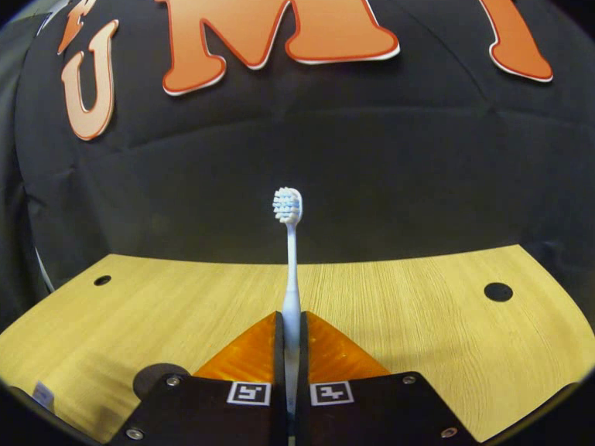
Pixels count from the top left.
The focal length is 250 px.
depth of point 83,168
approx. 44.4 centimeters

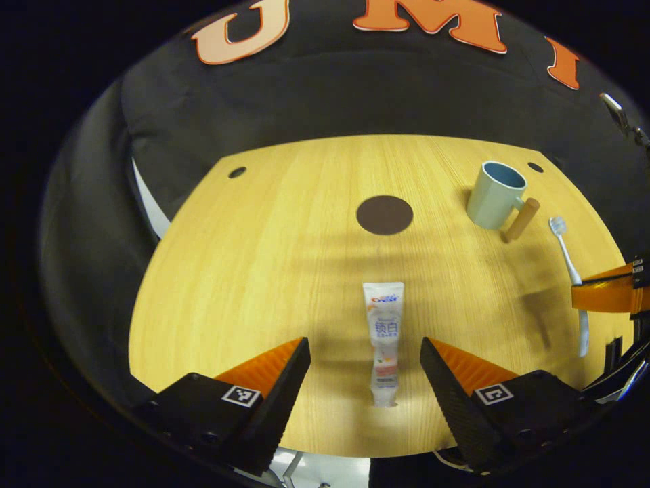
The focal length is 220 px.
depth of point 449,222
approx. 27.7 centimeters

